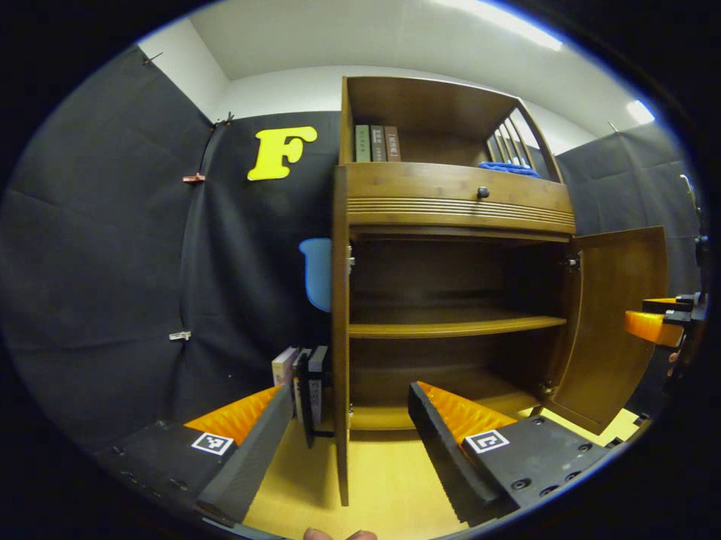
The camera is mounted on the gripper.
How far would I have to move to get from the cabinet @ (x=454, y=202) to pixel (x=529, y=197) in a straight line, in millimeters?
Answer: The distance from the cabinet @ (x=454, y=202) to pixel (x=529, y=197) is 198 millimeters.
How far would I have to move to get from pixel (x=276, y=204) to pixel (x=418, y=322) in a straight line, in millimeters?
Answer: The distance from pixel (x=276, y=204) to pixel (x=418, y=322) is 714 millimeters.
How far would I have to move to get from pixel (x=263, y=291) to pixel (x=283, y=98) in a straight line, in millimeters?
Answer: The distance from pixel (x=263, y=291) to pixel (x=283, y=98) is 1142 millimeters.
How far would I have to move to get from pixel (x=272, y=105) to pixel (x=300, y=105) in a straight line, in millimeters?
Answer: The distance from pixel (x=272, y=105) to pixel (x=300, y=105) is 159 millimeters.
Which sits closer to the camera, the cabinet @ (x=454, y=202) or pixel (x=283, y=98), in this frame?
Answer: From the camera's viewpoint, the closer of the cabinet @ (x=454, y=202) and pixel (x=283, y=98) is the cabinet @ (x=454, y=202).
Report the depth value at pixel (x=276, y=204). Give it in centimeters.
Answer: The distance from the camera to pixel (x=276, y=204) is 86.6 centimeters.
